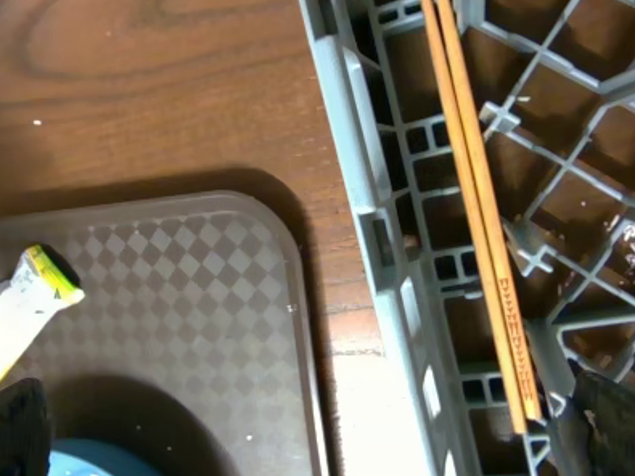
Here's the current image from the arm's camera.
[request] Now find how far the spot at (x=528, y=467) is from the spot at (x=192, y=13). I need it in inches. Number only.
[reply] 12.5
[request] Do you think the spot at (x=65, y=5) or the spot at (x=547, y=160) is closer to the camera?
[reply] spot at (x=547, y=160)
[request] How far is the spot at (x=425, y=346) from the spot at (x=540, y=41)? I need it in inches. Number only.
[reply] 6.2
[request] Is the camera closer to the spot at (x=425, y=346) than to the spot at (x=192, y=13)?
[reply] Yes.
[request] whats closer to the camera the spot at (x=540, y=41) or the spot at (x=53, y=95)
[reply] spot at (x=540, y=41)
